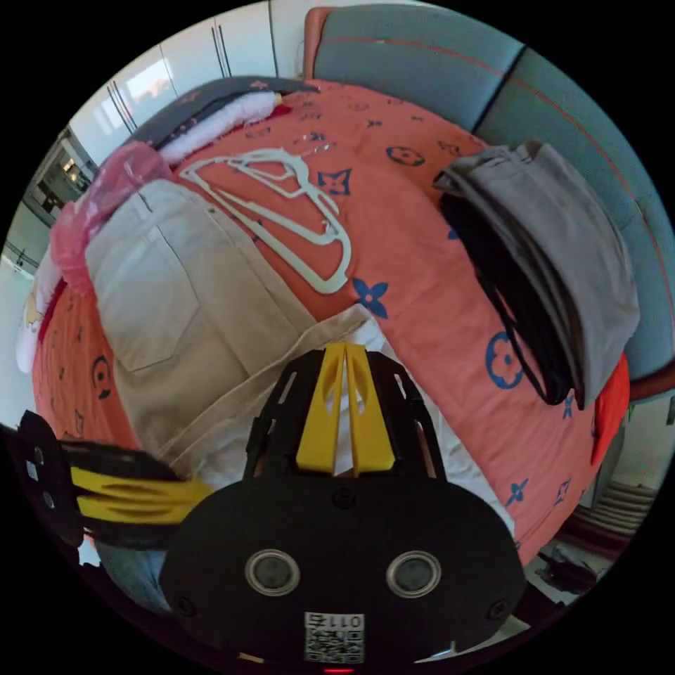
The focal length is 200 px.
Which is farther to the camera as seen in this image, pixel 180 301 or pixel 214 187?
pixel 214 187

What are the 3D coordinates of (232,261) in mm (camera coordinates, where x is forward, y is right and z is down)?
(160, -100, -79)

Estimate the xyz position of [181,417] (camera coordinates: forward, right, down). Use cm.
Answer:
(14.2, -14.6, 6.6)

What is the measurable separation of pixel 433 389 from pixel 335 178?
29.2 cm

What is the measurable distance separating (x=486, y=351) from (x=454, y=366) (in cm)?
4.8

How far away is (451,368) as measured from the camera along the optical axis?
17.8cm

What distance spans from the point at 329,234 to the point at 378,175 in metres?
0.142

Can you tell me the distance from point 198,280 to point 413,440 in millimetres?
207

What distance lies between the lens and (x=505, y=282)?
17.4 cm

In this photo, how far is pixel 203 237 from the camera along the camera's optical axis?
15.5 cm

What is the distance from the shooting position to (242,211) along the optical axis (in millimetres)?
204

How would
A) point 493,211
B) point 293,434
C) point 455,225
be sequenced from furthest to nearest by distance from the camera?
1. point 455,225
2. point 493,211
3. point 293,434

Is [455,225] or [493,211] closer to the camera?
[493,211]

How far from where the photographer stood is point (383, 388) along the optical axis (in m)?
0.086

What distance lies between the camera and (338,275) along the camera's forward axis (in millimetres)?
187

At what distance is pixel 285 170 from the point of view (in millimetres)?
218

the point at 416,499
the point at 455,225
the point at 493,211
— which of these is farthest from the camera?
the point at 455,225

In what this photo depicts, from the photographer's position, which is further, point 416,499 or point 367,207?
point 367,207

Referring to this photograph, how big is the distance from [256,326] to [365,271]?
0.117 metres

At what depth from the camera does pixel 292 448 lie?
6.2cm

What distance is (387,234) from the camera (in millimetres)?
198

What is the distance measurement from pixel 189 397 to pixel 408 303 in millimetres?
226

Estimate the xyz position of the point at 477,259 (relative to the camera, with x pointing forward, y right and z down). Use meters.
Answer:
(0.190, 0.167, -0.104)
